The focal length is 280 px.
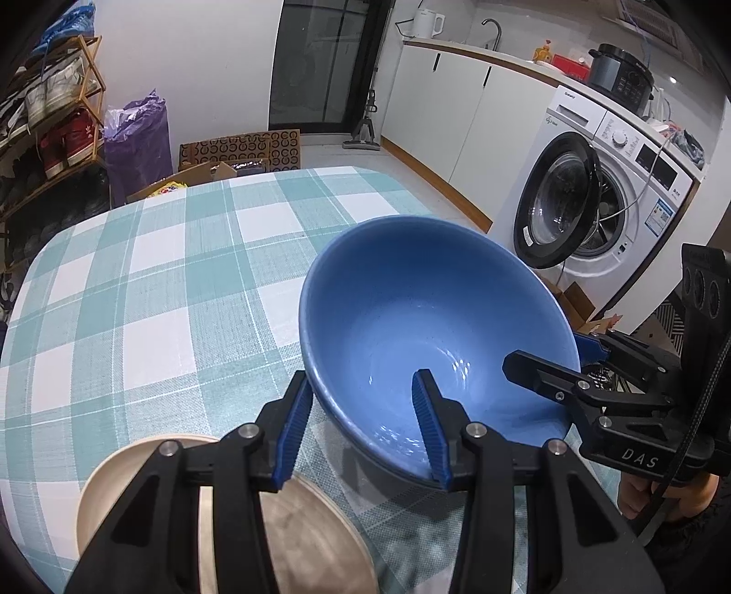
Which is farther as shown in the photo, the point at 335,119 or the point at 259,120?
the point at 335,119

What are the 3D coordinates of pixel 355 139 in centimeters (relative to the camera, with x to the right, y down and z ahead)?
(-5.8, -113.5, 170.8)

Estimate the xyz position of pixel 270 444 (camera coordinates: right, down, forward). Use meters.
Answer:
(-0.028, 0.043, 0.074)

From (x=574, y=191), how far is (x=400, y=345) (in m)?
0.970

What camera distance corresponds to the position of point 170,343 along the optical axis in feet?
0.671

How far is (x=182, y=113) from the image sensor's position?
679 mm

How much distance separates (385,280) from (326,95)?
6.061 feet

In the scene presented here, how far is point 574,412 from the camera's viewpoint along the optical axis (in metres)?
0.099

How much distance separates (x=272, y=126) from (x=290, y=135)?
74.0 centimetres

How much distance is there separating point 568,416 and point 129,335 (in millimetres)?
346

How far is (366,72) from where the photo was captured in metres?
1.368

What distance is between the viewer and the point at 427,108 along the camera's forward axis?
1336 millimetres

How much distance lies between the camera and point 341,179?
44.2 centimetres

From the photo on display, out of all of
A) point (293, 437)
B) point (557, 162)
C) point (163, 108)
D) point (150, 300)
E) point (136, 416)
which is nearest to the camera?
point (293, 437)

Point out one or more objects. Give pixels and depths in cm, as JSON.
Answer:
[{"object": "teal-and-white checked tablecloth", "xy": [151, 283], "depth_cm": 23.8}]

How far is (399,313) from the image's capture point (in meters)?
0.207

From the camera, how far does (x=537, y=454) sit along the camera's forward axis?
6.6 cm

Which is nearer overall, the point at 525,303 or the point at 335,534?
the point at 335,534
